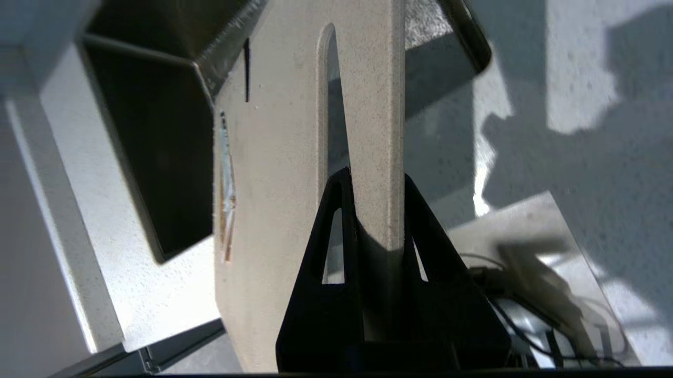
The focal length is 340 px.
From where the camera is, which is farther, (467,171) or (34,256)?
(34,256)

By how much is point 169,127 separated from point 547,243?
0.67 metres

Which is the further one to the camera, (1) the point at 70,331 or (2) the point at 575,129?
(1) the point at 70,331

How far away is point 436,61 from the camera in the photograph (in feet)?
0.88

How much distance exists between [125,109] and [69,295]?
1.121 ft

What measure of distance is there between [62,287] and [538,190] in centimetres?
72.4

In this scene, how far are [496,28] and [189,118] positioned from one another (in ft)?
2.05

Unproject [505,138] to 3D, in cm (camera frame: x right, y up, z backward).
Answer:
(11.9, 3.7, -24.5)

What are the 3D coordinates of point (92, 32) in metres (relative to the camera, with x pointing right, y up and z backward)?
(-0.404, 0.256, -0.552)

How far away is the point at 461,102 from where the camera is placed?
0.26 metres

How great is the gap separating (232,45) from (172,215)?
34.5cm

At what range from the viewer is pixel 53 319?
22.01 inches

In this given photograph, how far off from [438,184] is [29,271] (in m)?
0.68

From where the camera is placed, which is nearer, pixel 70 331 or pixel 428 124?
pixel 428 124

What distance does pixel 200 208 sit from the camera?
2.111 ft

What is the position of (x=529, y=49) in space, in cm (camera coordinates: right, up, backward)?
(13.1, 9.7, -23.4)

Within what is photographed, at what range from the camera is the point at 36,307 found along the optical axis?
549 mm

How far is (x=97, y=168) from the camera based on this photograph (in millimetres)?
551

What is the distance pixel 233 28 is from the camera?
652 mm

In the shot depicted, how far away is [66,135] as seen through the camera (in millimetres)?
575

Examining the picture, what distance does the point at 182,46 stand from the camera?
65.7 cm
